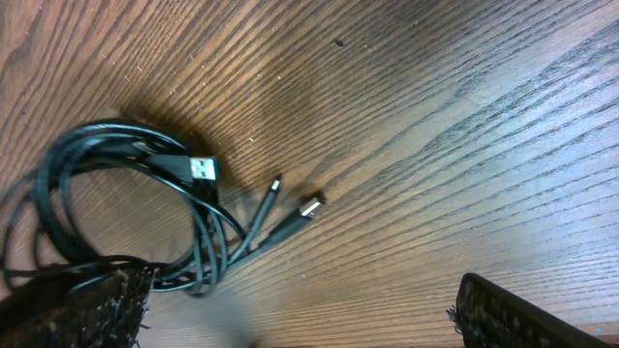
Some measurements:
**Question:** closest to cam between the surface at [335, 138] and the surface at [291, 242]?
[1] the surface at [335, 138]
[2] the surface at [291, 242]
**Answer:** [1] the surface at [335, 138]

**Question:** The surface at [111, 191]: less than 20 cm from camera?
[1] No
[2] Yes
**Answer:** [1] No

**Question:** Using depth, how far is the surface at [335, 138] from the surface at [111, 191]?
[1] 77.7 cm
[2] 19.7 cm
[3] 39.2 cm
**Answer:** [2] 19.7 cm

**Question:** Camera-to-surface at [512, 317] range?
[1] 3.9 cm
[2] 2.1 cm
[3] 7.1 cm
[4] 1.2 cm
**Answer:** [3] 7.1 cm

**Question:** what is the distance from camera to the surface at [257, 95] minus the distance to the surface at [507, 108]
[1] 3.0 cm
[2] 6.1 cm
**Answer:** [1] 3.0 cm

